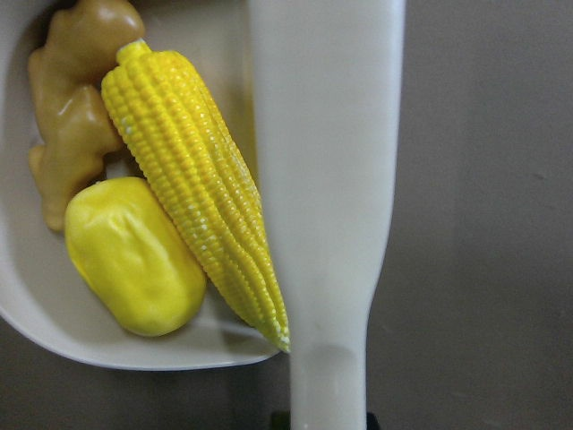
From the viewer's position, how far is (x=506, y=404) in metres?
0.284

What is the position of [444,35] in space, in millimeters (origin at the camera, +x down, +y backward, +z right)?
(-97, -226, 86)

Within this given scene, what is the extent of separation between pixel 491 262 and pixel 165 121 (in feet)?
0.689

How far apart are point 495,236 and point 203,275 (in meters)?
0.180

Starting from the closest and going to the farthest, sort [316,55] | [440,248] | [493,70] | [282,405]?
[316,55]
[493,70]
[440,248]
[282,405]

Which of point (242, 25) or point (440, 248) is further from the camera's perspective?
point (440, 248)

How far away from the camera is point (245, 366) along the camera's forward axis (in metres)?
0.291

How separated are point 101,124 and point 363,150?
17.2cm

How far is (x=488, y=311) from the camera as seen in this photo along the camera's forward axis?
26.7 cm

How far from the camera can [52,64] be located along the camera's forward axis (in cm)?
22.0

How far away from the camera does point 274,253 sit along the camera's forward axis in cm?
12.2

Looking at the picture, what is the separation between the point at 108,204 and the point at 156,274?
45 mm

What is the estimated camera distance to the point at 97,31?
206mm

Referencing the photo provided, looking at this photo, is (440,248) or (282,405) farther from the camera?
(282,405)

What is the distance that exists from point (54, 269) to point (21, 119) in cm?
9.2

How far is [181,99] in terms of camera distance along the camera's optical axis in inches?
8.25

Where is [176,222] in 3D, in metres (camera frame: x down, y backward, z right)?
(0.005, -0.225, -0.060)

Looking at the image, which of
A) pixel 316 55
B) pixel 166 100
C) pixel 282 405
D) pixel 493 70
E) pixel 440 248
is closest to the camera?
pixel 316 55

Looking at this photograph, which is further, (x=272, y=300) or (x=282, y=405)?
(x=282, y=405)

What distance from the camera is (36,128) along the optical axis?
9.94 inches

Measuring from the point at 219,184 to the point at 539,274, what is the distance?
0.672 ft

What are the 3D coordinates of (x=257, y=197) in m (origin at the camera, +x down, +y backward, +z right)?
(-0.009, -0.227, -0.017)

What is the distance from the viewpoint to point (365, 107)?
0.107 meters
